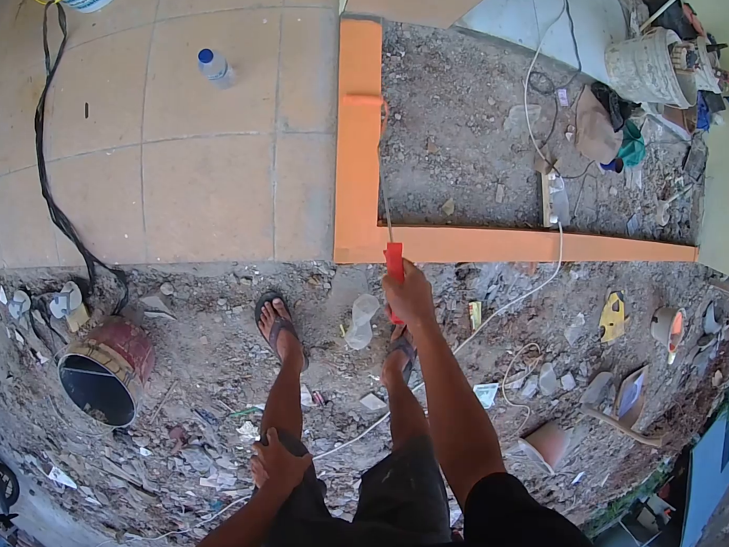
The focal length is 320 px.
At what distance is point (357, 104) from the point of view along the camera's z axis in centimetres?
77.3

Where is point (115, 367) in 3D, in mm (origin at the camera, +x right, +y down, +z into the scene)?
(-693, 268, 679)

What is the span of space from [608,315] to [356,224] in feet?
4.741

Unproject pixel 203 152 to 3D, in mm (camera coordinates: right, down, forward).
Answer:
(-443, -337, 773)

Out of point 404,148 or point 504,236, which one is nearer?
point 404,148

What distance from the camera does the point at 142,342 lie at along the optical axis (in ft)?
2.858

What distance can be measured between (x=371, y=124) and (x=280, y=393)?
0.731 metres

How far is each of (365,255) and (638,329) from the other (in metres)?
1.786

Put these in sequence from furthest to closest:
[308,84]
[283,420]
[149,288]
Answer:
[149,288] → [308,84] → [283,420]

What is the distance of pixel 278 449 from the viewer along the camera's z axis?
1.750 ft

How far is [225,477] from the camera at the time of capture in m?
1.203

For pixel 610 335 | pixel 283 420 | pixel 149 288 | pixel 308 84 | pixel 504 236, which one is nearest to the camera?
pixel 283 420

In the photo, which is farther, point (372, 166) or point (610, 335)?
point (610, 335)

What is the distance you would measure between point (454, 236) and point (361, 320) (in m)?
0.427

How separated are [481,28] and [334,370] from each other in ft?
4.199

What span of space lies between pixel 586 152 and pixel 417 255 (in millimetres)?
892

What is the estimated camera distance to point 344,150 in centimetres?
81.7

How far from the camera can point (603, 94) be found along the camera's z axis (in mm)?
901

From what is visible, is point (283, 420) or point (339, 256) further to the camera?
point (339, 256)

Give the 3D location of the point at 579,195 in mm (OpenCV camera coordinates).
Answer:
(917, -323, 1123)

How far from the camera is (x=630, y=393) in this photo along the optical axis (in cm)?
146.3

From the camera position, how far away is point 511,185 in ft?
3.397

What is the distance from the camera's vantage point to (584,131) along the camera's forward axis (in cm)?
102.6
